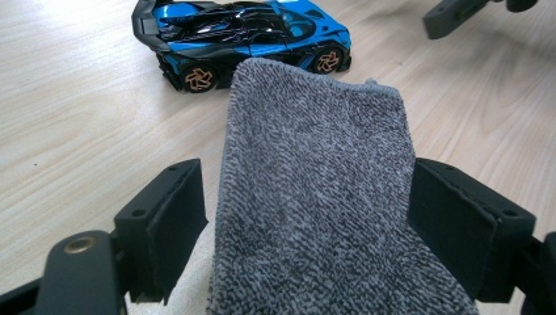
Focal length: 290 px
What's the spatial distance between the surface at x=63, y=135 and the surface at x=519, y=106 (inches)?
Around 12.2 in.
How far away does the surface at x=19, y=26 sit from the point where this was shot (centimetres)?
20.3 cm.
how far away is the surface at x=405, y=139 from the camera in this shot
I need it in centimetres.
Roughly 15.4 cm.
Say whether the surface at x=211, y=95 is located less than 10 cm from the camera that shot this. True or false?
false
